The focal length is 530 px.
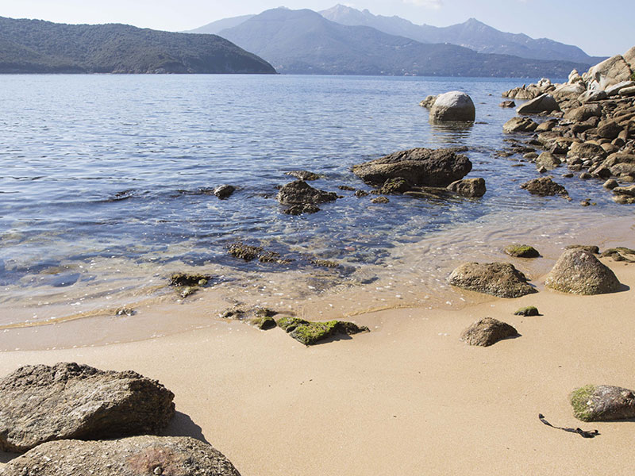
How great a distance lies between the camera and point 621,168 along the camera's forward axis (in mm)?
18274

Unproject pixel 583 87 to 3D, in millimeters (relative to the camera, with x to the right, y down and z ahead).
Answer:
(23711, -13516, 50809)

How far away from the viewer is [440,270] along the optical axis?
878 cm

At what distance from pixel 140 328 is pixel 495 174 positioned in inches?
584

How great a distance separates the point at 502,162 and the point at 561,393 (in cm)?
1728

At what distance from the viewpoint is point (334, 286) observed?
792 centimetres

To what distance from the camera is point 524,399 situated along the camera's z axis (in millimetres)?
4862

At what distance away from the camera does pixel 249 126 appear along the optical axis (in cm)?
3075

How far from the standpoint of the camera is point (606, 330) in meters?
6.40

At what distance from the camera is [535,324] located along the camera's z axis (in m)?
6.58

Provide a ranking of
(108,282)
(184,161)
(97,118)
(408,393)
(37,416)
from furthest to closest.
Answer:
(97,118) → (184,161) → (108,282) → (408,393) → (37,416)

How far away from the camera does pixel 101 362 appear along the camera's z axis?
540 centimetres

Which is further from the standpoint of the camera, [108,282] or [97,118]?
[97,118]

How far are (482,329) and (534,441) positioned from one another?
1978 mm

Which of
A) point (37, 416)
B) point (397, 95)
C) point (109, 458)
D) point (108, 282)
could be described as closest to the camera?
point (109, 458)

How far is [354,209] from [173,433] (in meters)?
9.07

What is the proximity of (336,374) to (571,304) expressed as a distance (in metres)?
3.67

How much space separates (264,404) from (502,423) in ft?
6.37

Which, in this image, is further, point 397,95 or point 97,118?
point 397,95

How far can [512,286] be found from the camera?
7.73 m

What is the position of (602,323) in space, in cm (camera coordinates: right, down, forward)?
(329, 99, 661)

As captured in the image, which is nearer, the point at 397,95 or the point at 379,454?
the point at 379,454

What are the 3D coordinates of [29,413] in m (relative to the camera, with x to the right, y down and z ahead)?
(-2.12, 1.30, 3.75)
